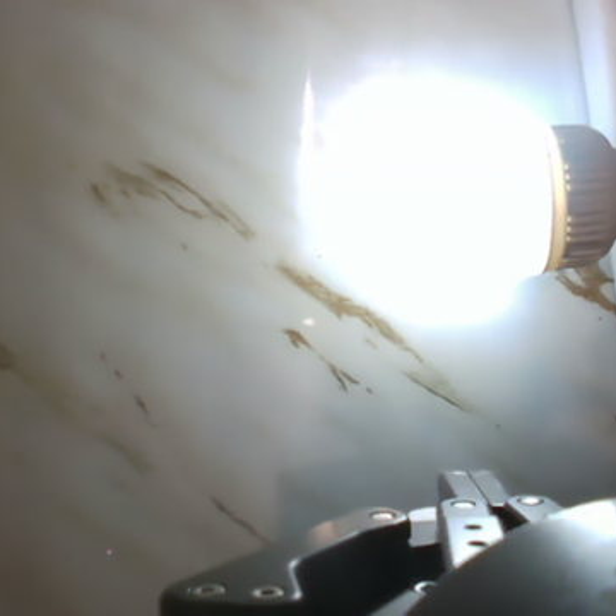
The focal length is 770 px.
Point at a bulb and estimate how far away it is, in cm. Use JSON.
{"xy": [430, 159], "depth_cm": 33.7}
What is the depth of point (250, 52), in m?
0.336
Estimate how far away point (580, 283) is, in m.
0.339
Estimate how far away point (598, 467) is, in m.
0.345
